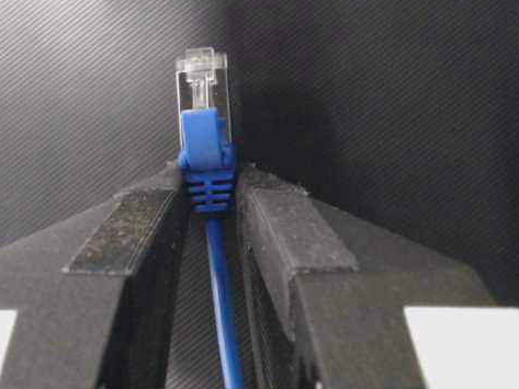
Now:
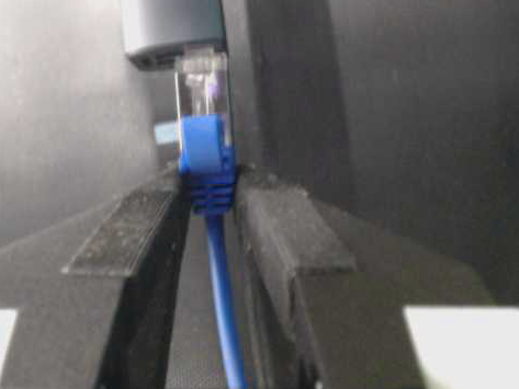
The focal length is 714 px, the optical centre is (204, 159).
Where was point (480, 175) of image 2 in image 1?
out of view
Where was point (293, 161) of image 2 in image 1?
out of view
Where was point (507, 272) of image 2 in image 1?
out of view
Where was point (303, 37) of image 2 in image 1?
out of view
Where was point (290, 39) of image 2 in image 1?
out of view
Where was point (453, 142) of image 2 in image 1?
out of view
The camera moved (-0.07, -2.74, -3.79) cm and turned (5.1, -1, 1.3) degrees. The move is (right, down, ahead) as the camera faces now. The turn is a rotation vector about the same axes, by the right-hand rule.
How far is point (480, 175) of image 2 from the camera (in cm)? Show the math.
In image 1: out of view, so can't triangulate
Estimated depth ≈ 20.9 cm
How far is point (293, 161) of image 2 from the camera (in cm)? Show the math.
In image 1: out of view, so can't triangulate
Estimated depth ≈ 21.8 cm
